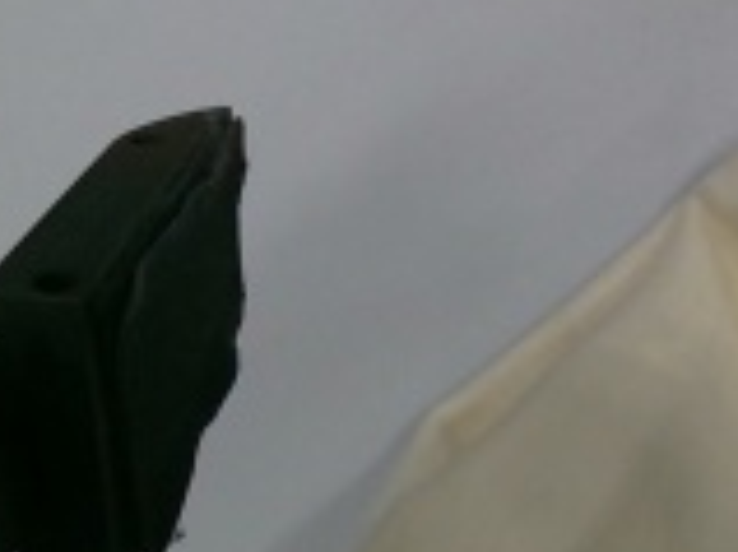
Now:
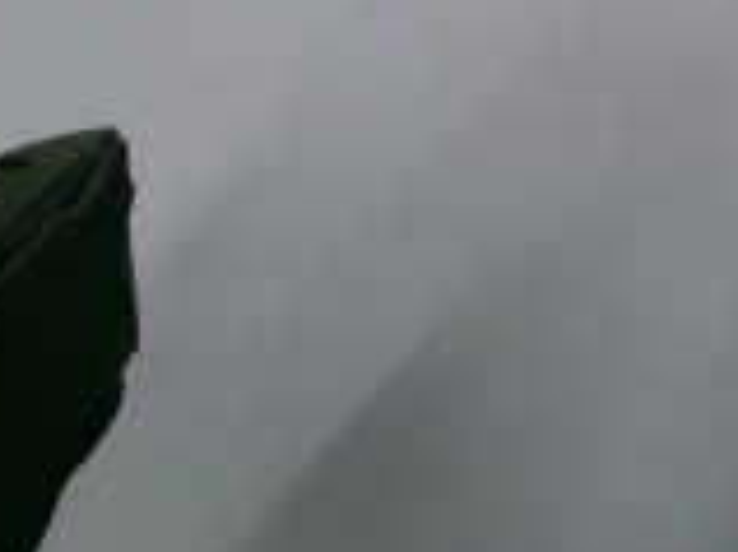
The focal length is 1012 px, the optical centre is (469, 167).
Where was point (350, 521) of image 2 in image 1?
out of view
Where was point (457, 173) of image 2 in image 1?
out of view
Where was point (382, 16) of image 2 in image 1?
out of view
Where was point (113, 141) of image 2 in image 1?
on the gripper
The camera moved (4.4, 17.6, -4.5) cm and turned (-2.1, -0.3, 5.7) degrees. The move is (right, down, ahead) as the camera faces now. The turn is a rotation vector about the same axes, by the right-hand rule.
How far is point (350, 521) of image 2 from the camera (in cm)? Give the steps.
Match in image 1: out of view, so can't triangulate
Depth by eye ~ 11.9 cm
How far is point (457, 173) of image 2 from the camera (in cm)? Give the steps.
Match in image 1: out of view, so can't triangulate
Depth by eye ~ 13.9 cm
